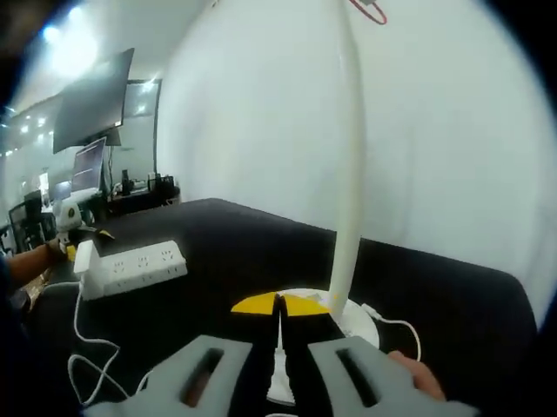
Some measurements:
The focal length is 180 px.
Input: The pole located at (348, 175) is how far from the camera, in cm? Leave out the unit.
Output: 11.5
Input: Between point (333, 175) and the pole located at (348, 175), how far is it, in cm? Leave out the unit.
Output: 35.4
Input: Which one is more distant from the lens: point (362, 164) or point (171, 176)?
Output: point (171, 176)
Input: What is the direct line distance between point (340, 260) and point (272, 73), in cm? Leave out the unit.
Output: 64.1
Input: Depth reading at point (272, 73), in cm? Leave out the unit.
Output: 50.8
Input: If I'm looking through this camera, how far away is point (333, 175), in cm? Leave out the unit.
Output: 45.0
